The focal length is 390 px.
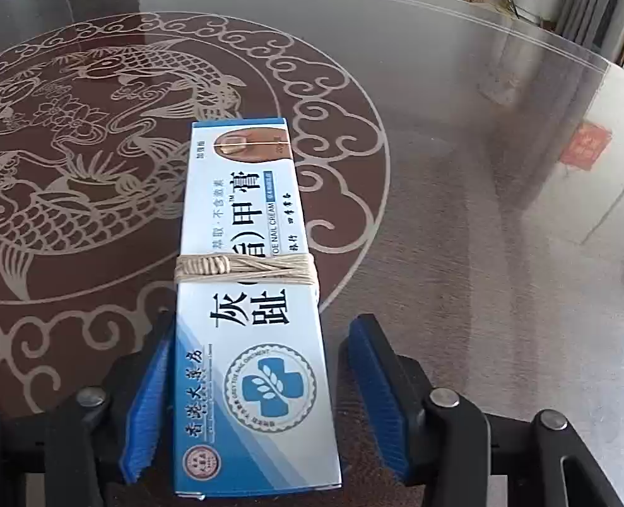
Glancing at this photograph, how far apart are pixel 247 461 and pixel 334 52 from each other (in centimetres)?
25.2

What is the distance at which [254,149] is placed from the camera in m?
0.140

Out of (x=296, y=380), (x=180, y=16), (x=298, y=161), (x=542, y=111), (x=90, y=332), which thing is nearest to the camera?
(x=296, y=380)

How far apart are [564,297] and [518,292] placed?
28 millimetres

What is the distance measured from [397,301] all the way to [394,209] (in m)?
0.045

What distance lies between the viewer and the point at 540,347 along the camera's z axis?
13.5 centimetres

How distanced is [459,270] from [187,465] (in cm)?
12.2

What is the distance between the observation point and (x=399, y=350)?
0.427 ft

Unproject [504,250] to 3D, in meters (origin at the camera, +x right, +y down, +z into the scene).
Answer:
(0.087, 0.000, 0.160)

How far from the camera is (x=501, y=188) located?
0.183 meters

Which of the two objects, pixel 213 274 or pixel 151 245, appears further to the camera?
pixel 151 245

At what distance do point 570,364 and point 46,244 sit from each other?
22.5 centimetres

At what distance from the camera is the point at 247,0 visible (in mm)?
296

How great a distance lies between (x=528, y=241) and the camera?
165 mm

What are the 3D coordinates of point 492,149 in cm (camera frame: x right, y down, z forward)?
(10.5, -5.7, 20.1)

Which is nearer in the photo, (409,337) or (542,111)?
(409,337)

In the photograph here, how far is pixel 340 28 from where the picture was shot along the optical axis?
0.891ft

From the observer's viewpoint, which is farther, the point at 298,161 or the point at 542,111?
the point at 542,111

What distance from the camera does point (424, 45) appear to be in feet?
0.894

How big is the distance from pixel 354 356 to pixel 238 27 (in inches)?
10.19

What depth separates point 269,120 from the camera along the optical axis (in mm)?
150

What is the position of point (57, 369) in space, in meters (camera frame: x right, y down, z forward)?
(-0.086, 0.042, 0.109)

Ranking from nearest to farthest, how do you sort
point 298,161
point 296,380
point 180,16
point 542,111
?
point 296,380
point 298,161
point 542,111
point 180,16
